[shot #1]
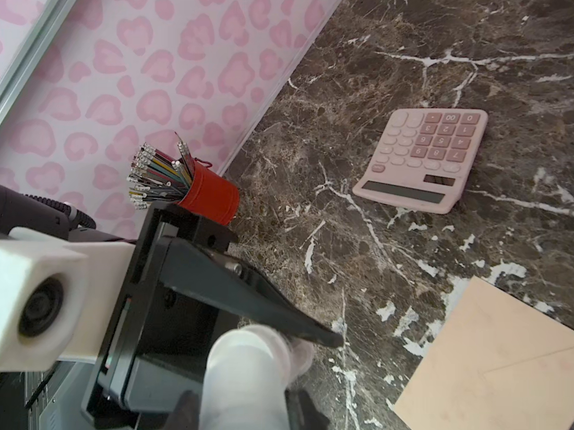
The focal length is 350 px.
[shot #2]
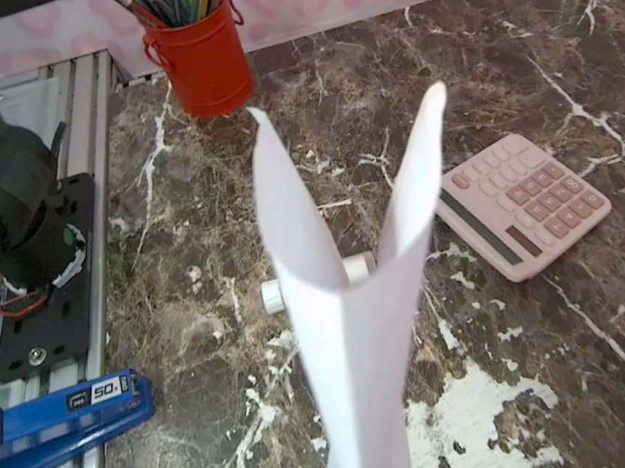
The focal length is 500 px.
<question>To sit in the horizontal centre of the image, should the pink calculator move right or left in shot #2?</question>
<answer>Left.</answer>
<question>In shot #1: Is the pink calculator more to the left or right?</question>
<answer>Right.</answer>
